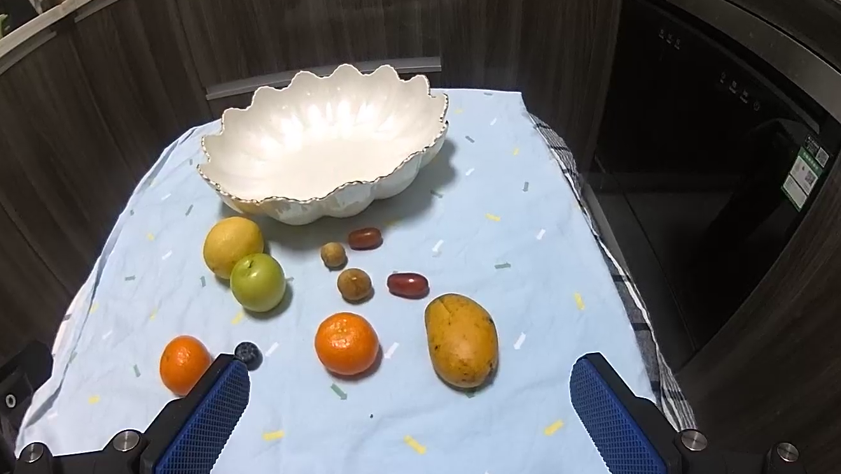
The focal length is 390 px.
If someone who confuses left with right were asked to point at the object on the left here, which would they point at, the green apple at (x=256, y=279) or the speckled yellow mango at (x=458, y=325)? the speckled yellow mango
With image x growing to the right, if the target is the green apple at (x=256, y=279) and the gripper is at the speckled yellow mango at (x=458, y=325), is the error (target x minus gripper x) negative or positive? negative
